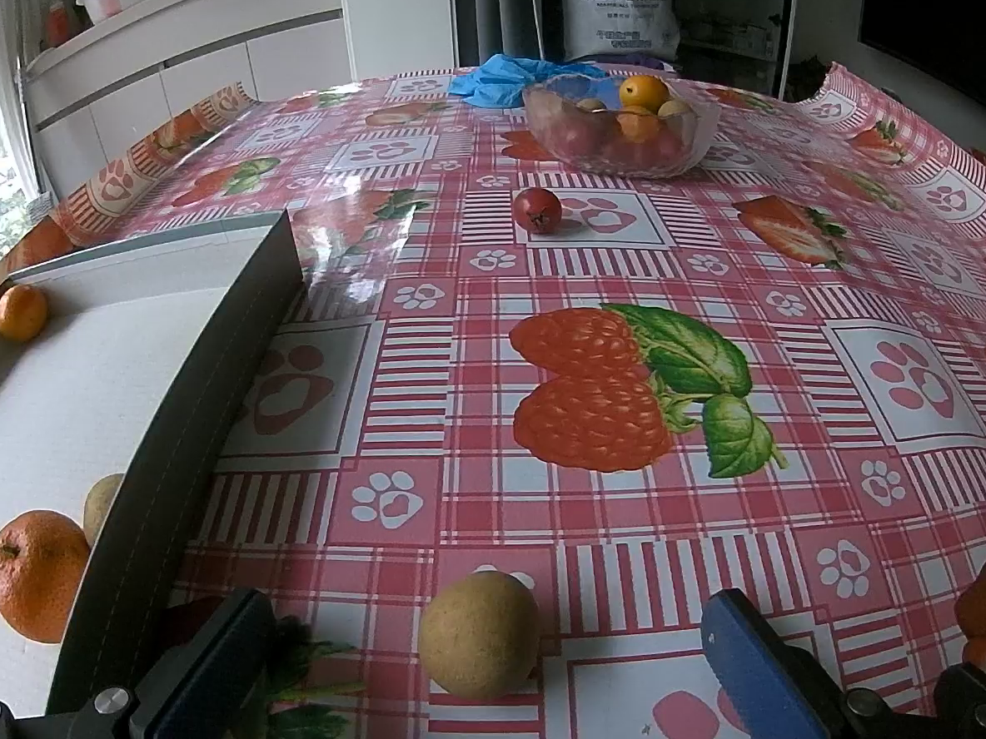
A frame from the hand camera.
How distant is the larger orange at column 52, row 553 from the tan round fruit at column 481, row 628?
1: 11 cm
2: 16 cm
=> 1
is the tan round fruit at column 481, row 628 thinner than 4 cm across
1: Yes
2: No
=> 1
